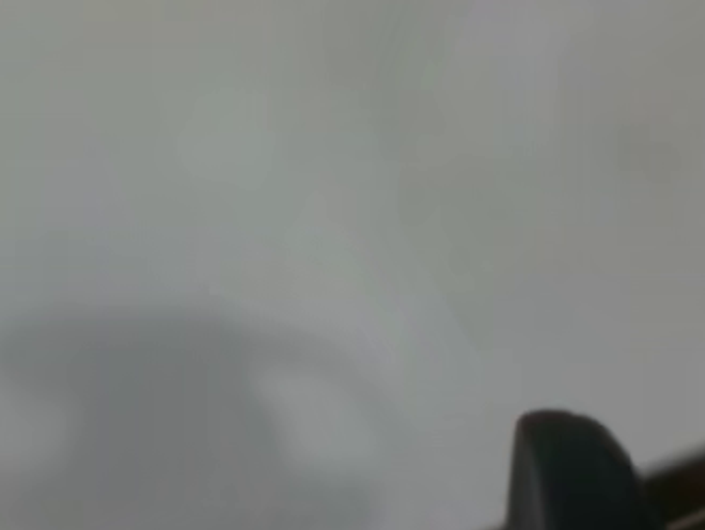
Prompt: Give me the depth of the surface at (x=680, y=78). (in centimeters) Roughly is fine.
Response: The camera is 61 cm from the surface at (x=680, y=78).

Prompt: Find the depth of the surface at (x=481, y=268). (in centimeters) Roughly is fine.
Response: Close to 60 cm.

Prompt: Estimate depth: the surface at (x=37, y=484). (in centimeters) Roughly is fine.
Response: Close to 57 cm.

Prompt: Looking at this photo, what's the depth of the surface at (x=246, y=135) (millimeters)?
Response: It's about 589 mm away.

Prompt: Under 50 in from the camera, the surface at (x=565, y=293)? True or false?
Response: true

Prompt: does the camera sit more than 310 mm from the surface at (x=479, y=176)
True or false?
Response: true

